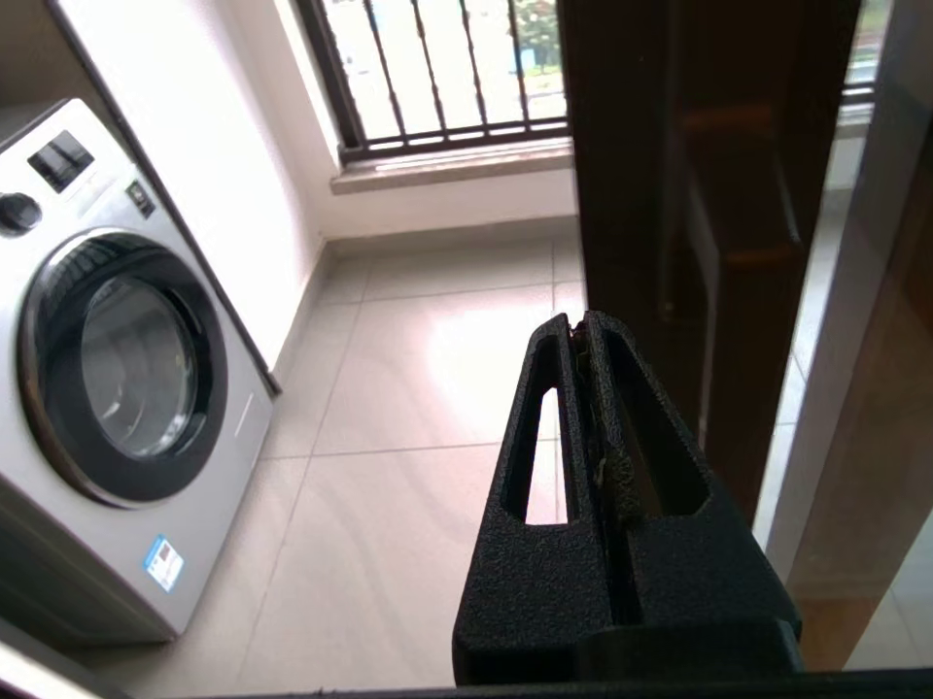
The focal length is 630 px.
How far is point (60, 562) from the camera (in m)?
0.986
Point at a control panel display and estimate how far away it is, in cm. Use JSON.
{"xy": [62, 158], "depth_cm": 100.4}
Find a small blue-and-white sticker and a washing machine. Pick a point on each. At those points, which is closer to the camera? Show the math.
Small blue-and-white sticker: at (165, 561), depth ≈ 116.9 cm
Washing machine: at (87, 399), depth ≈ 99.6 cm
Comparison: 99.6 < 116.9
Closer to the camera: washing machine
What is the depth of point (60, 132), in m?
1.008
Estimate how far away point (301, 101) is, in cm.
176.7
